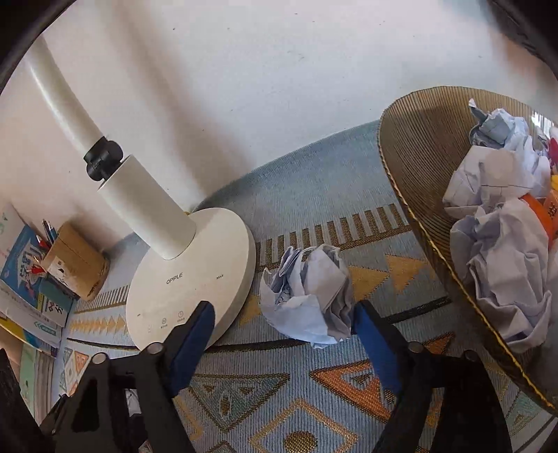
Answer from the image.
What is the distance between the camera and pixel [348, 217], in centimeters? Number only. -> 16.5
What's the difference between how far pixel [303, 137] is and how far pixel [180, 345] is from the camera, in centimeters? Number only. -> 11.9
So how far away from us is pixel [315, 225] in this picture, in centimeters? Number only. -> 17.3
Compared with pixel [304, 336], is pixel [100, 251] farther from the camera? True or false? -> true
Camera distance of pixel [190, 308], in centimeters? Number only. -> 14.8
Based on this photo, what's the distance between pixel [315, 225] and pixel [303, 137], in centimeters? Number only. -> 9.3
